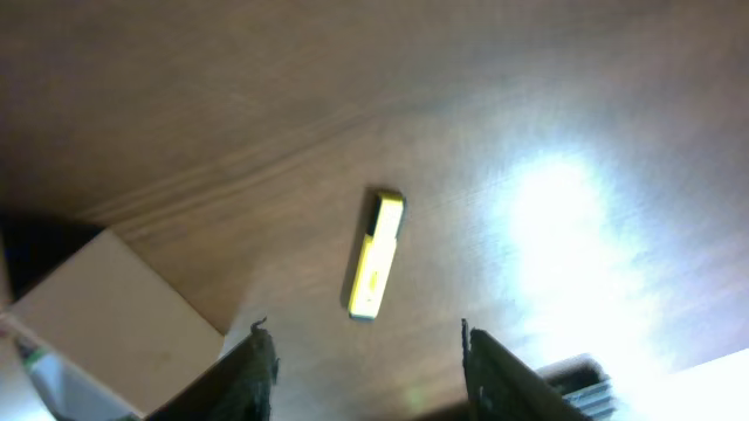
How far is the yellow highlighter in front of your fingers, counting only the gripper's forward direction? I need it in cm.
about 18.3 cm
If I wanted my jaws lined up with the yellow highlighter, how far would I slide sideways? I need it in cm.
0.6 cm to the right
